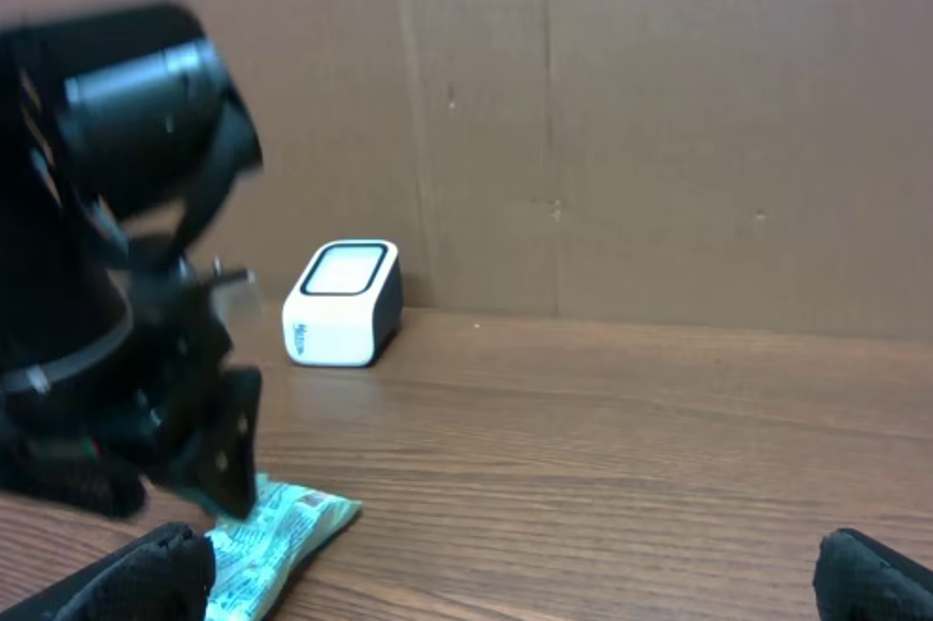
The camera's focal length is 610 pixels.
tool tip to the green packet seen at (263,544) along axis: 17.9 cm
L/R of the green packet seen at (263,544) w.r.t. gripper: left
